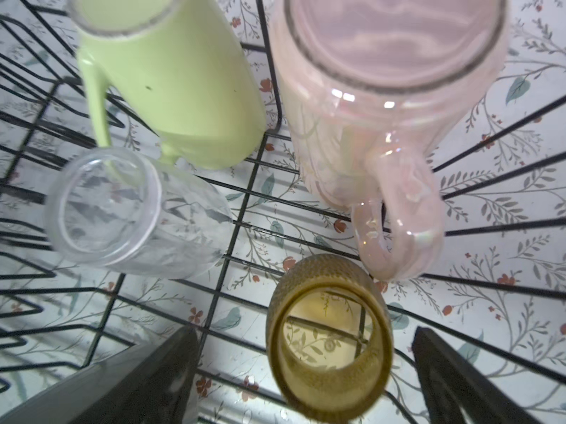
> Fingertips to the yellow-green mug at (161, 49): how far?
13.9 cm.
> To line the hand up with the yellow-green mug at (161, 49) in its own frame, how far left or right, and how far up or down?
Left 6.9 cm and up 10.0 cm.
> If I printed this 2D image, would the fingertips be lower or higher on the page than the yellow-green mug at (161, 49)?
Lower.
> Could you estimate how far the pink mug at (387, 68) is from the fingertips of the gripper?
9.8 cm.
